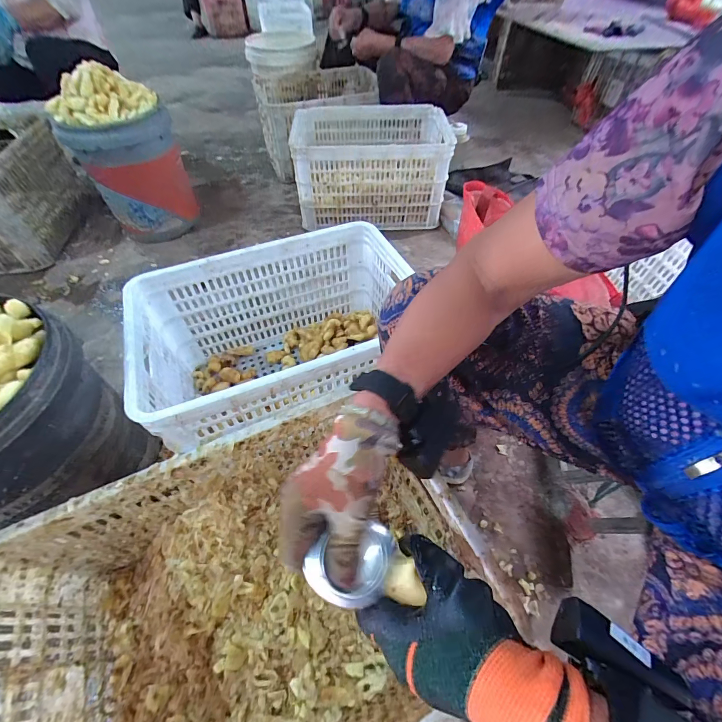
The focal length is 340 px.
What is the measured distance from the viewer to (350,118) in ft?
4.044

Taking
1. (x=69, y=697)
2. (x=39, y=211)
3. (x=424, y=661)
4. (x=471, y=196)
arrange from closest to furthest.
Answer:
(x=424, y=661)
(x=69, y=697)
(x=471, y=196)
(x=39, y=211)

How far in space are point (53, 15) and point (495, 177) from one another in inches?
60.39

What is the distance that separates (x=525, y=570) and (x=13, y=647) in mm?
716

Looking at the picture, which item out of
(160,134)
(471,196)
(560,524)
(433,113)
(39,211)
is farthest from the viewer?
(433,113)

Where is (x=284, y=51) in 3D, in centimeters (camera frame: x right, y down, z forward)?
(-30.6, -123.4, 137.2)

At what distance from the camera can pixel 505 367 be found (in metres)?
0.403

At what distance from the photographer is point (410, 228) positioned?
4.065 feet

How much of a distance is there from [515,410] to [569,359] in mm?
86

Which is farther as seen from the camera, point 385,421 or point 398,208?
point 398,208

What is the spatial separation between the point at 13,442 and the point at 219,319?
0.445 meters

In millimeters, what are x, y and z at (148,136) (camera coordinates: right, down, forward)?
(-593, -626, 960)

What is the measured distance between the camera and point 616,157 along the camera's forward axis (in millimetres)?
201

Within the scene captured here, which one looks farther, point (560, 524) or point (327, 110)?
point (327, 110)

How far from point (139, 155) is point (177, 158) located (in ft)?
0.327

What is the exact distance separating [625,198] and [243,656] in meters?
0.680

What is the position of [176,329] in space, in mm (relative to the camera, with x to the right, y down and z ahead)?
(-413, -72, 771)

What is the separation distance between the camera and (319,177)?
1094 mm

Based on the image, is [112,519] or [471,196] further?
[471,196]

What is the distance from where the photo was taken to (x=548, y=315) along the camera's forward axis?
39.4cm

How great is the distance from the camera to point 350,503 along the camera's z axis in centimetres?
24.6

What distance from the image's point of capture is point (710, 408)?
21.8cm

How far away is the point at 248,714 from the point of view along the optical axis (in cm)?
46.2
